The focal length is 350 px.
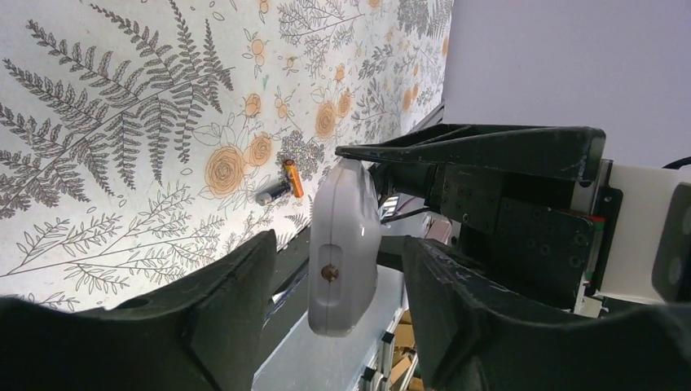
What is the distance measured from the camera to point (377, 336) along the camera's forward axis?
81.4 centimetres

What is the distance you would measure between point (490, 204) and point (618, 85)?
0.659m

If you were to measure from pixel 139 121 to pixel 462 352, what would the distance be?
0.683ft

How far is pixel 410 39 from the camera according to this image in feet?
1.766

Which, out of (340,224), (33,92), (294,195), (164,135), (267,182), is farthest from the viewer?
(294,195)

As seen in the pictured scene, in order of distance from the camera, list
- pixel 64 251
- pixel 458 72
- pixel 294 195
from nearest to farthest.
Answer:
pixel 64 251 → pixel 294 195 → pixel 458 72

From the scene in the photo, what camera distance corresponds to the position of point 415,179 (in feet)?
1.842

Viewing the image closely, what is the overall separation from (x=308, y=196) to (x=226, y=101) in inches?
6.28

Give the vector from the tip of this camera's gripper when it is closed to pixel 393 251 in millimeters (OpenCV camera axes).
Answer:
(28, 10, 44)

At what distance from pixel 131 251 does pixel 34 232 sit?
2.12 inches

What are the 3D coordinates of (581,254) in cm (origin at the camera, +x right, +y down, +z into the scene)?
(10.1, 2.4, 14.9)

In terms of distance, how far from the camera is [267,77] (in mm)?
286

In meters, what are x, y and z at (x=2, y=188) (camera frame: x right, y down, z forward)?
(-0.154, -0.005, 0.155)

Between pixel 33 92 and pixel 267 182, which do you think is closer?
pixel 33 92

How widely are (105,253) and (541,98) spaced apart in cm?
78.7

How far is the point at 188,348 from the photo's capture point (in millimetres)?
62

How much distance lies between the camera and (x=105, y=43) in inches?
6.94

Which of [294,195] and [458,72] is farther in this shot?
[458,72]

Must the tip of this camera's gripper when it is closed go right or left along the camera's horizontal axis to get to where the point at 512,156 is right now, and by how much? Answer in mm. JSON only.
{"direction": "right", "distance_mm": 76}

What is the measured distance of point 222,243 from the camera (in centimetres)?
28.7

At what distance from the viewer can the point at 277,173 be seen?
0.330 meters

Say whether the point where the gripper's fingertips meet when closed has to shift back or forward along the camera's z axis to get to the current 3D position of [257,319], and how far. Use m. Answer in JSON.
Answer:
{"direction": "back", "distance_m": 0.039}

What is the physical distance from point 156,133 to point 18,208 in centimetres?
7.7

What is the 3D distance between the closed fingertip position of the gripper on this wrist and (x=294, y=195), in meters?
0.219

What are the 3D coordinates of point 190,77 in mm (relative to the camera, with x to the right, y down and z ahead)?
(-101, -78, 223)

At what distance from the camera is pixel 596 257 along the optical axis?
0.153m
